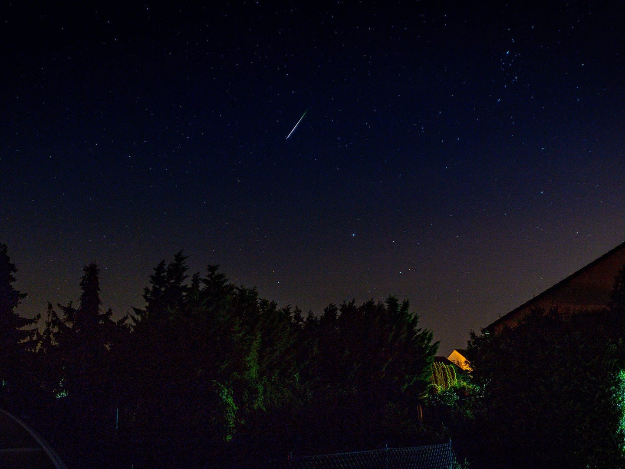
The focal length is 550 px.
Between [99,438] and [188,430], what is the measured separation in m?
4.18

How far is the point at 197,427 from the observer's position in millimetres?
11364

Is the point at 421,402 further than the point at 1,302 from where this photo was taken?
No

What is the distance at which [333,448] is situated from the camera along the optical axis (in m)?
9.80

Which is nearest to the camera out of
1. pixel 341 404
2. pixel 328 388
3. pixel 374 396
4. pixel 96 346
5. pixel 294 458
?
pixel 294 458

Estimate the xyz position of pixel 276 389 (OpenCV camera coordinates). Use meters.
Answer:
(-1.76, 7.55, 26.70)

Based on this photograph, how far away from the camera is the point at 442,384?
85.9ft

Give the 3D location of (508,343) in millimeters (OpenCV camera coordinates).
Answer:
(4283, 2371, 11989)

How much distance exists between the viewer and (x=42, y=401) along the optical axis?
20001 mm

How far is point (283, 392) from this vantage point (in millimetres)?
25494

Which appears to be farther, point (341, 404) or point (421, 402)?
point (421, 402)

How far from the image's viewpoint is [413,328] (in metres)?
38.7

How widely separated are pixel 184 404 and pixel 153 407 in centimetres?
64

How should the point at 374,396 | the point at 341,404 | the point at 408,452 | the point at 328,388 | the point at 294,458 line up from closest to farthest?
1. the point at 294,458
2. the point at 408,452
3. the point at 341,404
4. the point at 328,388
5. the point at 374,396

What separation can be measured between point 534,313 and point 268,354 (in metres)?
19.3

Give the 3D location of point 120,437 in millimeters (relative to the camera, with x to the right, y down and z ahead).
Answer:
(-4316, 4561, 12292)

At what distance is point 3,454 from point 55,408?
8062 mm

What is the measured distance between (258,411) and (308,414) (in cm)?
123

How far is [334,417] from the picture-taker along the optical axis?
10.5 m

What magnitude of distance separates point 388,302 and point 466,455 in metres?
27.5

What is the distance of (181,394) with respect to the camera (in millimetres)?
12205

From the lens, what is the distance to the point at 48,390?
2013 centimetres

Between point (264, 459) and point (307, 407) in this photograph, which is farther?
point (307, 407)
